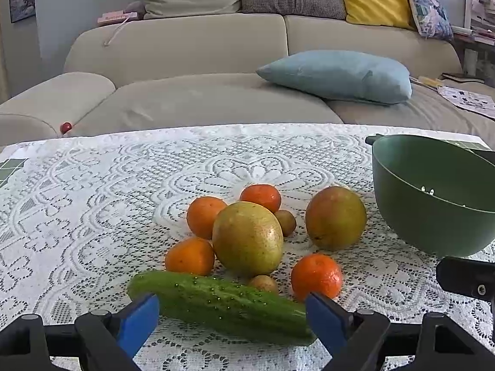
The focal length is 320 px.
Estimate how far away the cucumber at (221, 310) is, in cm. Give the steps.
Actual span ≈ 3.8 cm
Edges: (216, 330), (230, 281)
Span in pixels = √((230 − 216)² + (330 − 281)²) = 51 px
Distance = focal length × actual span ÷ span in pixels = 320 × 3.8 ÷ 51 = 23.8 cm
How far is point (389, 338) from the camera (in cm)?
8.8
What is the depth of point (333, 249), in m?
0.304
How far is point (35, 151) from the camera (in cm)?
59.4
